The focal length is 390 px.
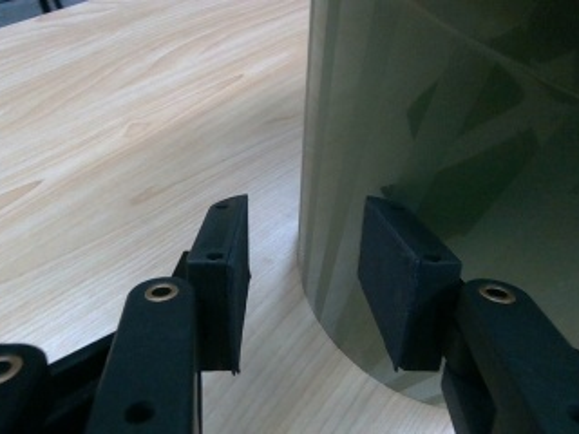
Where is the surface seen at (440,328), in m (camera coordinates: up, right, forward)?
(-0.022, 0.030, 0.080)

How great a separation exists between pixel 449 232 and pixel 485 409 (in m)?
0.04

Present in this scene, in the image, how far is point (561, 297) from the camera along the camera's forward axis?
0.09 metres

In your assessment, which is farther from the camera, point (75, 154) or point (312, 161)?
point (75, 154)

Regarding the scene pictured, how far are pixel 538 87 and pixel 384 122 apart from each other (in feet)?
0.12

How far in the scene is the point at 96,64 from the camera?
1.047 ft

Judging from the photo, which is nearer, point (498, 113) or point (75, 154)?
point (498, 113)

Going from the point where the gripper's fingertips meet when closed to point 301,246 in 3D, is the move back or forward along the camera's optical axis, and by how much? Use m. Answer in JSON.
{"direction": "forward", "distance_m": 0.092}

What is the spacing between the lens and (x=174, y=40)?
1.143 feet

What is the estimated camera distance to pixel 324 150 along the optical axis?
137mm

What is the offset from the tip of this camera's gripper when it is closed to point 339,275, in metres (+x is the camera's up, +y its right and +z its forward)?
(-0.018, 0.016, 0.054)

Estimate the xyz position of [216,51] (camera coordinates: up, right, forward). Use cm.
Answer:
(14.7, -6.5, 34.4)

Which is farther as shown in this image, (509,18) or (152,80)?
(152,80)

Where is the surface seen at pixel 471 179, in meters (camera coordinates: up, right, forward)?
(0.009, 0.046, 0.101)

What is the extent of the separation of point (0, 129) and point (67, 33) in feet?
0.42

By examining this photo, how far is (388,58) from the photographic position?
95 millimetres

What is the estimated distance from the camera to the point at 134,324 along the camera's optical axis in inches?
2.44

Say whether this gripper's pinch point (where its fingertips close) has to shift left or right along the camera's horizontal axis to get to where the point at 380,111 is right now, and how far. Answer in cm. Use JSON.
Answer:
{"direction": "right", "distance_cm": 2.0}

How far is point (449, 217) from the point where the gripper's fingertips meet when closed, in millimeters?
39

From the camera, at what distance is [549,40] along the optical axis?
0.237 feet

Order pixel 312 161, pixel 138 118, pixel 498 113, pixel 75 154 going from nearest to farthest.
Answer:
pixel 498 113, pixel 312 161, pixel 75 154, pixel 138 118

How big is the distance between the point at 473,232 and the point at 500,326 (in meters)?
0.03

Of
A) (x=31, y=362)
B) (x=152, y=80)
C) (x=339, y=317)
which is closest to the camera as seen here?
(x=31, y=362)

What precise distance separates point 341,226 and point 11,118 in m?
0.27

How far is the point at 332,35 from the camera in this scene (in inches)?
4.32

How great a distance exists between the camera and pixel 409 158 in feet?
0.33

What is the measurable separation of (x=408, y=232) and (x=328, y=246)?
0.08m
